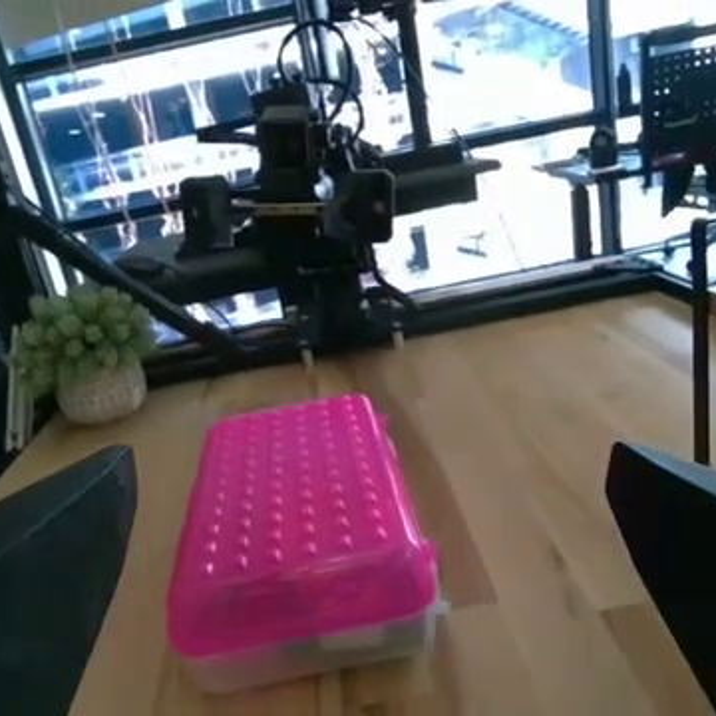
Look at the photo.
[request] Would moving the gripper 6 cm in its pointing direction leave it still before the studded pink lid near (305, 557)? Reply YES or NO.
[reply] YES
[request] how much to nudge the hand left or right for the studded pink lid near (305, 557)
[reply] 0.7 in left
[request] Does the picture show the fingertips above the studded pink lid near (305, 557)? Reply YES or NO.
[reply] YES
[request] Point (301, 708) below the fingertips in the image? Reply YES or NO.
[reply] YES
